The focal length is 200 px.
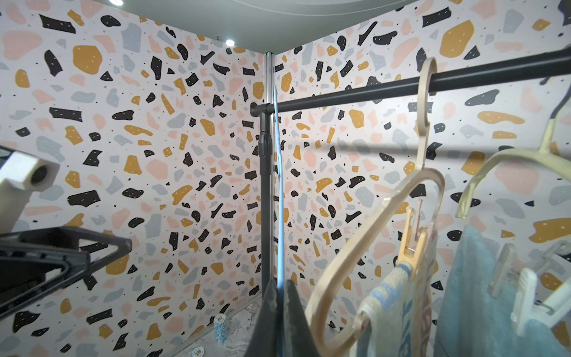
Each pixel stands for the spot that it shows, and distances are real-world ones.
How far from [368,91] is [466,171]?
0.357 meters

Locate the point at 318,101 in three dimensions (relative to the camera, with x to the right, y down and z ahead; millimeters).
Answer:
(62, -117, 330)

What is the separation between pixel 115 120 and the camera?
537 millimetres

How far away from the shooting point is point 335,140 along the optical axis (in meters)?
0.661

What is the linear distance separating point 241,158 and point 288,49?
42.6cm

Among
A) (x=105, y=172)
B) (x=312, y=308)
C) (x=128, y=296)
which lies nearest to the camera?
(x=312, y=308)

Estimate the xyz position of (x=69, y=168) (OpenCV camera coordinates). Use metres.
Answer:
(-0.518, -0.020, 0.487)

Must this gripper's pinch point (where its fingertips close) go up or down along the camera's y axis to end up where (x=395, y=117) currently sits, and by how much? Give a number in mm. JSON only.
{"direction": "up", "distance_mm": 201}

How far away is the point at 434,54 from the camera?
1.529 feet

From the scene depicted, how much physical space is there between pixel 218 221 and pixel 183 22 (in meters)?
0.611

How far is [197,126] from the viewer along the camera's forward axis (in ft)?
2.229

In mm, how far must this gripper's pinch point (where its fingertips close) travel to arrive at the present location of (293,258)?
813

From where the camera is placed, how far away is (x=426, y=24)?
0.471 meters

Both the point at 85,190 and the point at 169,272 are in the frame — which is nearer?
the point at 85,190

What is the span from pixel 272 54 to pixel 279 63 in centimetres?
4.7

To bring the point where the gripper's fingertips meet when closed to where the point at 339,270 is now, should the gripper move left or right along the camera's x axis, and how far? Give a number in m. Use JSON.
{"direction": "right", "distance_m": 0.028}

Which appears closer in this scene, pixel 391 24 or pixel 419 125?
pixel 419 125

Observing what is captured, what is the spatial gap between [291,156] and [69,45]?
66.8cm

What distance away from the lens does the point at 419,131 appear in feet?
0.733

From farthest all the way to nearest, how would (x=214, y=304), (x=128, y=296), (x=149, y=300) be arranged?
(x=214, y=304) > (x=149, y=300) > (x=128, y=296)

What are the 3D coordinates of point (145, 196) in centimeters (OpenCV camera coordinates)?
(-40.8, 5.3, 60.0)

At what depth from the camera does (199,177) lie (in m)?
0.702

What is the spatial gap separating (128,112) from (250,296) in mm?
808

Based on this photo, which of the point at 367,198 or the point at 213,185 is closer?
the point at 367,198

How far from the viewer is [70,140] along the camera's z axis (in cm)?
48.4

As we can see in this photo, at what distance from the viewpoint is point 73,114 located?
481 millimetres

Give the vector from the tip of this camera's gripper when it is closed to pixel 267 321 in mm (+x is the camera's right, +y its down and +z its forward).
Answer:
(-5, -4, -27)
